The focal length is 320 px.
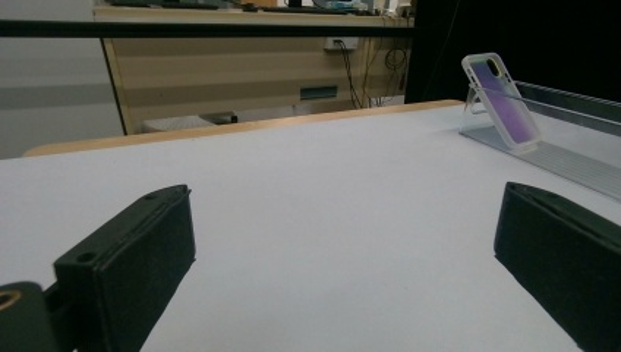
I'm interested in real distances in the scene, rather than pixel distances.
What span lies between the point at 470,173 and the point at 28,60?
4.616 ft

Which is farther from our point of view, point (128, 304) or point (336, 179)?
point (336, 179)

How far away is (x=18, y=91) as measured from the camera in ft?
3.61

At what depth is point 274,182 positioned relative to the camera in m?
0.33

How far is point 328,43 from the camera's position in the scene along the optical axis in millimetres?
1524

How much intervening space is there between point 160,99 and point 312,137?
3.743ft

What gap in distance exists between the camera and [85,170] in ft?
1.08

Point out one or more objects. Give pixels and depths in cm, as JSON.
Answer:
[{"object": "phone case", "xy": [503, 103], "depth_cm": 41.9}]

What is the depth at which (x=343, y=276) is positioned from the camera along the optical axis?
216 mm

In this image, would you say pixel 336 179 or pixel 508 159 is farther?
pixel 508 159

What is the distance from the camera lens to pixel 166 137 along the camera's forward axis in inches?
18.77

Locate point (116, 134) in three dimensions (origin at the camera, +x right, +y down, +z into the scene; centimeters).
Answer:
(-80.3, -17.3, 130.1)

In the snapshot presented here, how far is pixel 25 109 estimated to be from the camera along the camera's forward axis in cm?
113.0

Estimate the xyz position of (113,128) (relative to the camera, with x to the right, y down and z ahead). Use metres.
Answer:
(-0.806, -0.195, 1.287)

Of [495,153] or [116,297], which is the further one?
[495,153]

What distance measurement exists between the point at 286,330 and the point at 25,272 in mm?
179

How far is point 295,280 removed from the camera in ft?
0.69

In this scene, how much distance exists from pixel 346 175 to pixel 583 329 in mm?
279
